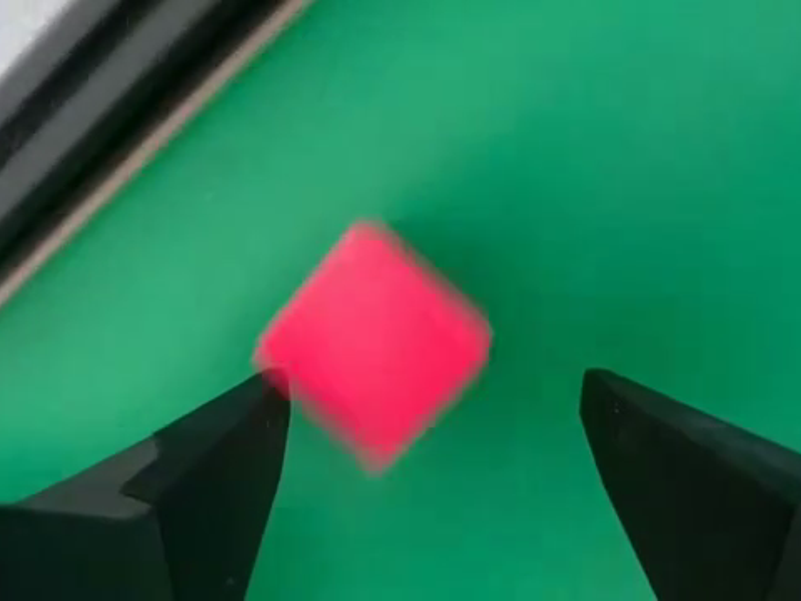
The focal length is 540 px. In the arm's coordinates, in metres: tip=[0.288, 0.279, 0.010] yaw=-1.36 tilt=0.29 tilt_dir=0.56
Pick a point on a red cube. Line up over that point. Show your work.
Red cube: at (374, 343)
Spot straight below the gripper: (436, 400)
Error right in the image ~ -0.011 m
Error up in the image ~ 0.014 m
Image right, in the arm's axes = (cos(yaw), sin(yaw)) = (cos(-1.36), sin(-1.36)) = (0.209, -0.978)
Image up, in the arm's axes = (-sin(yaw), cos(yaw)) = (0.978, 0.209)
Move = error right * image right + error up * image up = -0.011 * (0.209, -0.978) + 0.014 * (0.978, 0.209) = (0.011, 0.014) m
Target = tip + move = (0.288, 0.279) + (0.011, 0.014) = (0.299, 0.293) m
Length of the move = sqrt(0.011**2 + 0.014**2) = 0.018 m
Lined up before the move (within 0.02 m)? 0.018 < 0.02, so yes
